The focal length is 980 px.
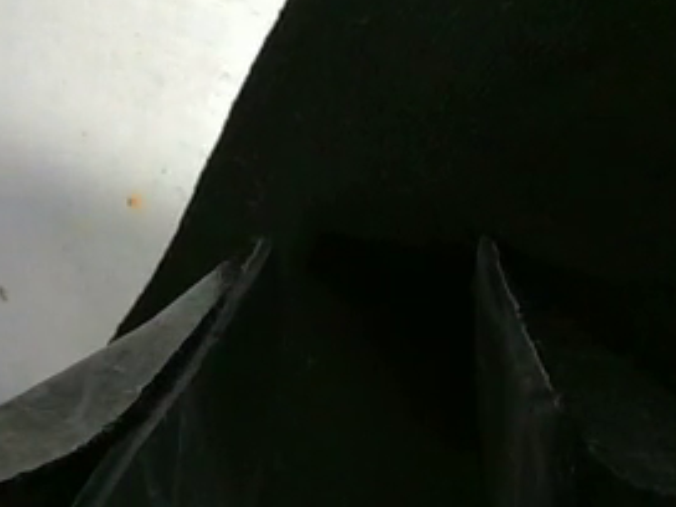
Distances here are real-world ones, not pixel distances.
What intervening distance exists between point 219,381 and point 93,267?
0.302 feet

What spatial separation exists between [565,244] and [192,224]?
64 millimetres

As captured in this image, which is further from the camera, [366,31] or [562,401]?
[366,31]

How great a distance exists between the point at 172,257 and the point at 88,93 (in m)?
0.034

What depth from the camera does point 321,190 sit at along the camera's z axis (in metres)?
0.169

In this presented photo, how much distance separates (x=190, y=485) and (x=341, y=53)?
0.272 feet

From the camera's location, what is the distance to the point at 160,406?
8.9cm

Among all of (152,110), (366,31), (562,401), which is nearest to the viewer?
(562,401)

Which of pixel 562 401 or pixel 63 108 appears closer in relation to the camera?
pixel 562 401

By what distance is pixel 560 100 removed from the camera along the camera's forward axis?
14.4 centimetres

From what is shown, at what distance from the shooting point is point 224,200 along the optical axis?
0.579 feet

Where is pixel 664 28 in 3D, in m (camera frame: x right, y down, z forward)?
(0.047, -0.032, 0.135)

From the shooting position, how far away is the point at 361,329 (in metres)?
0.176

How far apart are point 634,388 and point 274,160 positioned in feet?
0.307

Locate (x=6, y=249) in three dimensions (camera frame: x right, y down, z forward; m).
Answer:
(-0.067, -0.001, 0.204)

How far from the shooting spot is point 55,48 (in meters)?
0.180

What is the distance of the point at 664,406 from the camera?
0.283ft

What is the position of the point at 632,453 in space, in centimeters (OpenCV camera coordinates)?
(2.2, 1.5, 7.4)

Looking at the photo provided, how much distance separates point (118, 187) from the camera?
184 millimetres

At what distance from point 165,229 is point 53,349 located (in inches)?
1.70

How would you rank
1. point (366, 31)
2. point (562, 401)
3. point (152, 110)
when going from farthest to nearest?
point (152, 110), point (366, 31), point (562, 401)

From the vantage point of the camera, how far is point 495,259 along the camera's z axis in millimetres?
135

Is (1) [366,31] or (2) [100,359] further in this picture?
(1) [366,31]
